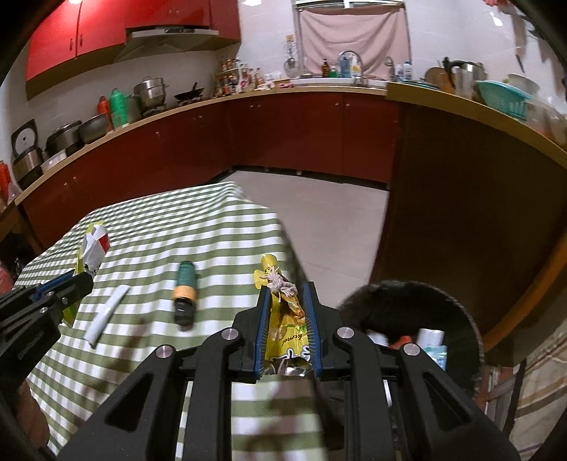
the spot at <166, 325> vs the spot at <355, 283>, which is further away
the spot at <355, 283>
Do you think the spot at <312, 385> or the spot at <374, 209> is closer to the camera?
the spot at <312, 385>
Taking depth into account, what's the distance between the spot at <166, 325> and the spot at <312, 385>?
5.7 in
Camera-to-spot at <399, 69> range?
50.0 in
